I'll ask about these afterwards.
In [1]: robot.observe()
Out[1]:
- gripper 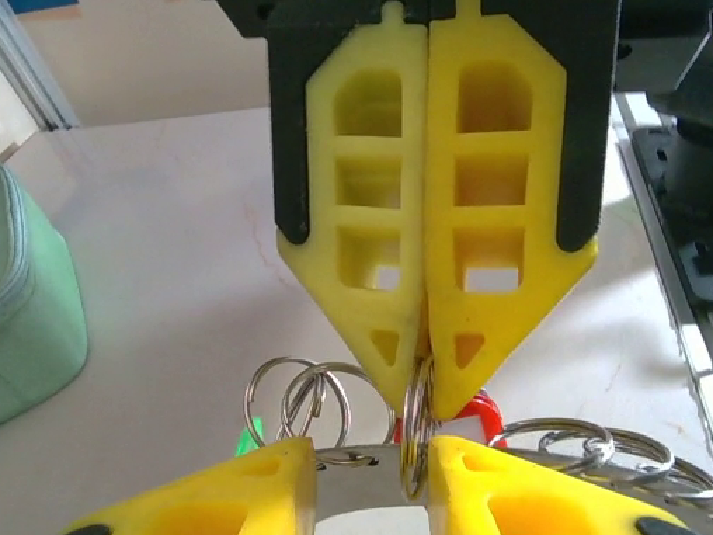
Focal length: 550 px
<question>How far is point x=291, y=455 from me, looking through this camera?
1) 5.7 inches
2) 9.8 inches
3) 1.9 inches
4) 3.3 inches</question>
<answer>4)</answer>
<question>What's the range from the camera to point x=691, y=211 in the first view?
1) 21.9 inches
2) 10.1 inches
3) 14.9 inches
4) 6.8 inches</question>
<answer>3)</answer>
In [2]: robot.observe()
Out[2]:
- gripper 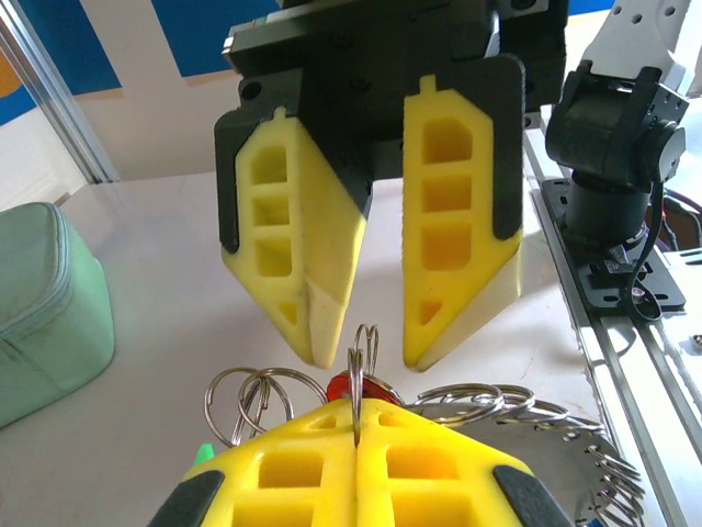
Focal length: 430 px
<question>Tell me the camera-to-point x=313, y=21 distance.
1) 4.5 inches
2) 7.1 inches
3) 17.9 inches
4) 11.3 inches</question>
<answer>1)</answer>
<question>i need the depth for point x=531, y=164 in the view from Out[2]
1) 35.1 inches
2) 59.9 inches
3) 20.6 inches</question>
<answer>3)</answer>
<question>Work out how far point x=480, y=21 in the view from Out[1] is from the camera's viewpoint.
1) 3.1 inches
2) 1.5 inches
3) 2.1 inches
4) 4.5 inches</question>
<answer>1)</answer>
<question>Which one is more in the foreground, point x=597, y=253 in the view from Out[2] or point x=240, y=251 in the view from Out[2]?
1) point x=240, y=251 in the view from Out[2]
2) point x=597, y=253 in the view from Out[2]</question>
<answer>1)</answer>
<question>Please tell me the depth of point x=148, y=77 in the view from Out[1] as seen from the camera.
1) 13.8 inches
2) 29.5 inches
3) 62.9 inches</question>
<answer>2)</answer>
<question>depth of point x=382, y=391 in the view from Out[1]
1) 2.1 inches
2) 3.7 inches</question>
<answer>2)</answer>
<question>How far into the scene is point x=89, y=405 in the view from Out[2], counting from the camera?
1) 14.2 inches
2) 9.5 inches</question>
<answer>1)</answer>
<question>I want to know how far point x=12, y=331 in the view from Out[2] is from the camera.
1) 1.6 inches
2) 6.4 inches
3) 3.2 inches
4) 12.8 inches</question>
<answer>4)</answer>
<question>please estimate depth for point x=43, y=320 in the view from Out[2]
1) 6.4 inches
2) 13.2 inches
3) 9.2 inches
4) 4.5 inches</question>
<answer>2)</answer>
